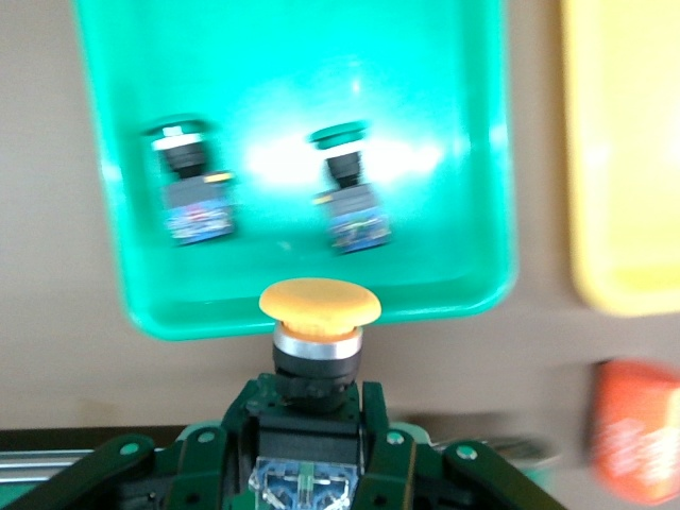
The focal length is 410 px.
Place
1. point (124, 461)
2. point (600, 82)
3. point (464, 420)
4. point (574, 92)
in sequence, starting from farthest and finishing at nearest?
point (464, 420)
point (600, 82)
point (574, 92)
point (124, 461)

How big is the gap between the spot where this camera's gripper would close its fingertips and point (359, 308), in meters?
0.051

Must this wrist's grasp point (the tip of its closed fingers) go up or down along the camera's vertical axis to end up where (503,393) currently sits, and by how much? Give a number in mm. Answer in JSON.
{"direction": "down", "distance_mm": 41}

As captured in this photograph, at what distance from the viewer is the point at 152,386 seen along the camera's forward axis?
301mm

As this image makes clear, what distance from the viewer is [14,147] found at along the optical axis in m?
0.278

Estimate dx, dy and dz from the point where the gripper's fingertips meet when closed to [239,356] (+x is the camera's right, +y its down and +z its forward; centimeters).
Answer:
(-6.4, 1.3, 13.4)

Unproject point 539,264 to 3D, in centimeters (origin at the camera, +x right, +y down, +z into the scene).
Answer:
(13.7, 0.5, 28.6)

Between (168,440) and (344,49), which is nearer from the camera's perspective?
(344,49)

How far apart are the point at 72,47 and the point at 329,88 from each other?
171 millimetres

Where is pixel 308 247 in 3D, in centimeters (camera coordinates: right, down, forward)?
(-2.4, -0.7, 28.8)

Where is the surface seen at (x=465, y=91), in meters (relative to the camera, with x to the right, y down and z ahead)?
(0.080, -0.108, 0.267)

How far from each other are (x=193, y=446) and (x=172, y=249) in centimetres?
20.1

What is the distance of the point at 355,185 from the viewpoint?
0.256 metres

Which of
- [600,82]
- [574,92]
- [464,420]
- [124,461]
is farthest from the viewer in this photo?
[464,420]

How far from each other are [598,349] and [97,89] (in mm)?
380

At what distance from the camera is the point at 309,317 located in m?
0.134

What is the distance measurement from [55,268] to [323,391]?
25.5 centimetres

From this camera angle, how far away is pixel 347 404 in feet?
0.458

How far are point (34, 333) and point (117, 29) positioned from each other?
220 mm

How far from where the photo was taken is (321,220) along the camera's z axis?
28.5cm

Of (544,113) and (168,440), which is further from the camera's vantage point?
(168,440)

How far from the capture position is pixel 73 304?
0.964 feet

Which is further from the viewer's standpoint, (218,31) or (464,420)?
(464,420)

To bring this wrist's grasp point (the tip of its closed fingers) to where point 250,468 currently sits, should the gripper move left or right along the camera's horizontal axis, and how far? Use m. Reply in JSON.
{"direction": "left", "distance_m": 0.019}

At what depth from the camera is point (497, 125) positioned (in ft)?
0.823

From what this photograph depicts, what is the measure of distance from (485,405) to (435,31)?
263 millimetres

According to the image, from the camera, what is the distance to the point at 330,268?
0.290 m
